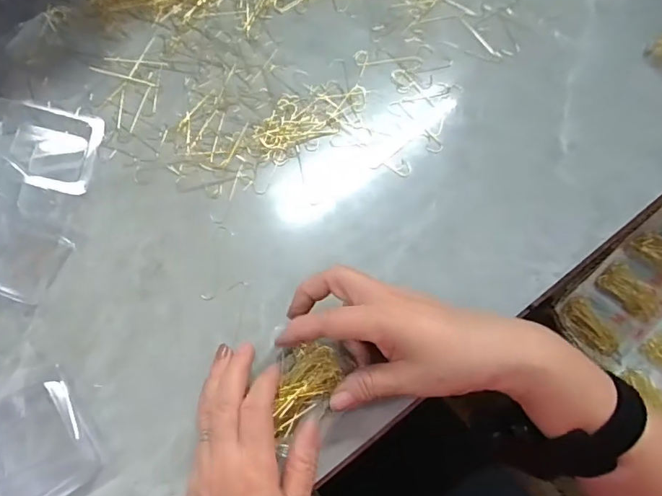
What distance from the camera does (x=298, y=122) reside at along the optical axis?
1.418 ft

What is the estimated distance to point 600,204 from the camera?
16.12 inches

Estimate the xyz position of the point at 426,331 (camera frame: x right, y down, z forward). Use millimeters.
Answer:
(54, 49, 275)

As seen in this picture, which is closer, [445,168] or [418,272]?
[418,272]

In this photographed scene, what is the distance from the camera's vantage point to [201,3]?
488mm

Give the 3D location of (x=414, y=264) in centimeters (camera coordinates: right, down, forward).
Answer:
(6.5, 1.4, 38.2)

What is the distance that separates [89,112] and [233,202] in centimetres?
16.0

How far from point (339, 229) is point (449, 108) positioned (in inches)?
6.31

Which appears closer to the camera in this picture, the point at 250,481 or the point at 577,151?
the point at 250,481

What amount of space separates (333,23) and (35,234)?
1.116ft

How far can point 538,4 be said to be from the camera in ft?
1.699

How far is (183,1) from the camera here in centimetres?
48.6

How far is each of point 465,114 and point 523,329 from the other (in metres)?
0.230

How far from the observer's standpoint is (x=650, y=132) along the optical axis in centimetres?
44.7

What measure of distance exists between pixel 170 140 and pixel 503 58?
12.60 inches

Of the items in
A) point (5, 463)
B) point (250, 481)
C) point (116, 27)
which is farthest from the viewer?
point (116, 27)

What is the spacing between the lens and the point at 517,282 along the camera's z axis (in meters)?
0.377

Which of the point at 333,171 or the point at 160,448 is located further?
the point at 333,171

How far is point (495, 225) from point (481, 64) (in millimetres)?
174

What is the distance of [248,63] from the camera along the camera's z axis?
1.510 ft

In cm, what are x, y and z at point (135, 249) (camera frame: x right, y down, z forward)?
(-15.7, 0.2, 37.7)

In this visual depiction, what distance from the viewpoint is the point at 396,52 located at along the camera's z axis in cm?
47.5

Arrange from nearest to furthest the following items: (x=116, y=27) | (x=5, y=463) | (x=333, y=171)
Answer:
(x=5, y=463), (x=333, y=171), (x=116, y=27)
